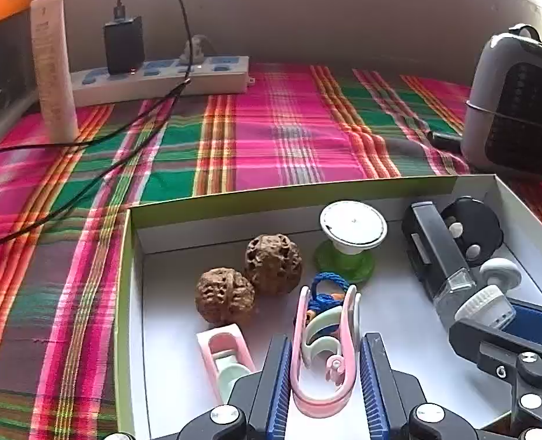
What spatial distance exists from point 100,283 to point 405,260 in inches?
6.98

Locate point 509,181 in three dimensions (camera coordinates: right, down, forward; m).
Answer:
(0.218, -0.041, 0.280)

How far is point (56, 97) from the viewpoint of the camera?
278 millimetres

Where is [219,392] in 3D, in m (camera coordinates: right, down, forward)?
(-0.020, 0.061, 0.118)

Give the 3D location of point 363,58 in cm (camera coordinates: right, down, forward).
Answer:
(14.2, -26.7, 53.1)

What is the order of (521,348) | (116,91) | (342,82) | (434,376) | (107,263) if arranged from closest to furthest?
(521,348) < (434,376) < (107,263) < (116,91) < (342,82)

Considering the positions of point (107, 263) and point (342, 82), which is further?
point (342, 82)

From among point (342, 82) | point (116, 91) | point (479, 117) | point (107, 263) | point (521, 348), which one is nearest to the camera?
point (521, 348)

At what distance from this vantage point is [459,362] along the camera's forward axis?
149mm

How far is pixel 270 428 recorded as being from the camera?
7.1cm

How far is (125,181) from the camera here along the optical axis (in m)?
0.257

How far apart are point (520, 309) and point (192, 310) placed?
0.533ft

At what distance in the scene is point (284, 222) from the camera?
20.5cm

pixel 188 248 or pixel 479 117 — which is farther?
pixel 479 117

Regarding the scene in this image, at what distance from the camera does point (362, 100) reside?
0.395 m

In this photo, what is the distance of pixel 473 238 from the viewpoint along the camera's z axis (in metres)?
0.189

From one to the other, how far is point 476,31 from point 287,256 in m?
0.602

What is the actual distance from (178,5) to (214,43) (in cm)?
8.6

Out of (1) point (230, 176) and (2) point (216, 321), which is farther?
(1) point (230, 176)

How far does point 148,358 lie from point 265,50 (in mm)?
490

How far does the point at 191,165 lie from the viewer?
0.888 ft

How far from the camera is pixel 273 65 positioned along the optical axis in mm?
481

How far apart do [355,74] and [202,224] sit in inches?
15.18
